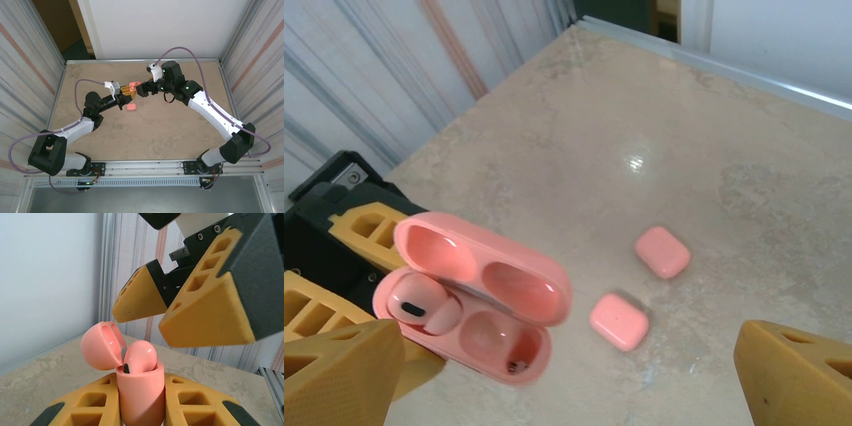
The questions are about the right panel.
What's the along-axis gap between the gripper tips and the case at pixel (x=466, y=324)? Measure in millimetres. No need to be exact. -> 13
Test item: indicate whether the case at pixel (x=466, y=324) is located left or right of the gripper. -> left
